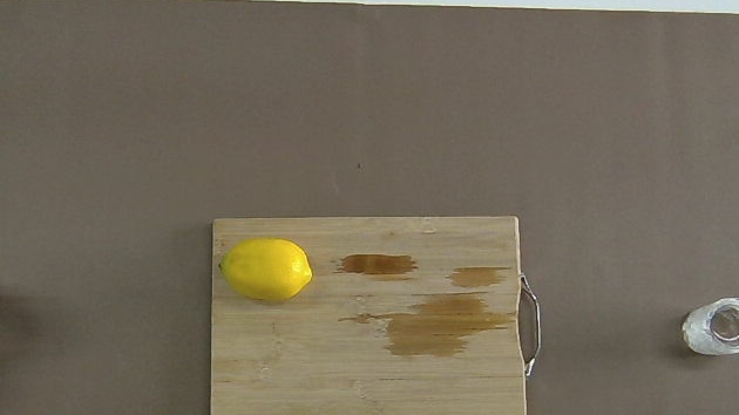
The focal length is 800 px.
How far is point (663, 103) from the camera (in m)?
0.924
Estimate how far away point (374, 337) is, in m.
0.861
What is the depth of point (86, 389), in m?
0.861
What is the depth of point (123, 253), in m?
0.888
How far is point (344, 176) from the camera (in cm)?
89.9
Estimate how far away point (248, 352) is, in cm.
85.5
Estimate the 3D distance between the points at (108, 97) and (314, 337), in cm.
36.4
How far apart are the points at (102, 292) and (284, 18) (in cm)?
37.6
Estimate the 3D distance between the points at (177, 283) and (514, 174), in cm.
39.5
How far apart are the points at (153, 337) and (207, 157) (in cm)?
20.9
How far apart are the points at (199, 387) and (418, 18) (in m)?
0.490
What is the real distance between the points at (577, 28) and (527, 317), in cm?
34.5
